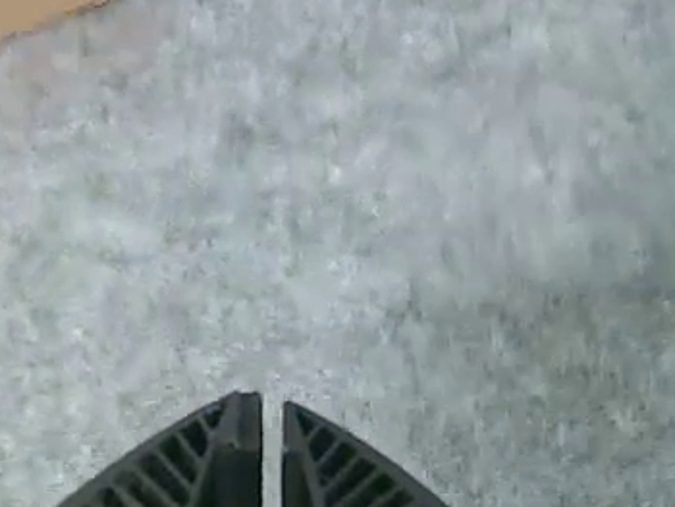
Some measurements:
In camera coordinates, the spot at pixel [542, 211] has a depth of twenty-two centimetres.
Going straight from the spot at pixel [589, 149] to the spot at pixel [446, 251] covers four centimetres.
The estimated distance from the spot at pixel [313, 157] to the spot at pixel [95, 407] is eight centimetres.
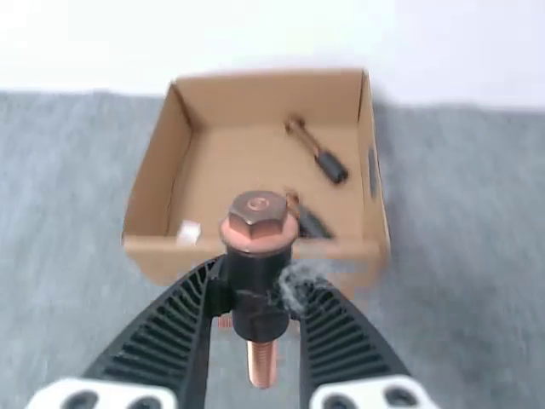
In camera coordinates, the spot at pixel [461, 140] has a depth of thirty-nine centimetres.
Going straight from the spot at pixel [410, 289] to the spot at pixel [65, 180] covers thirty-five centimetres.
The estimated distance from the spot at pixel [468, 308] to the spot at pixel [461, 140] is seventeen centimetres.
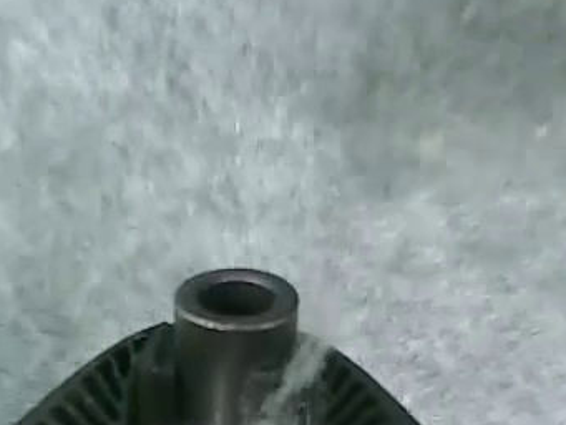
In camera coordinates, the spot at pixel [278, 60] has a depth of seventeen centimetres.
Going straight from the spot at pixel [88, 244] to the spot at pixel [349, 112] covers seven centimetres.
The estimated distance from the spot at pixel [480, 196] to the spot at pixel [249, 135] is six centimetres.
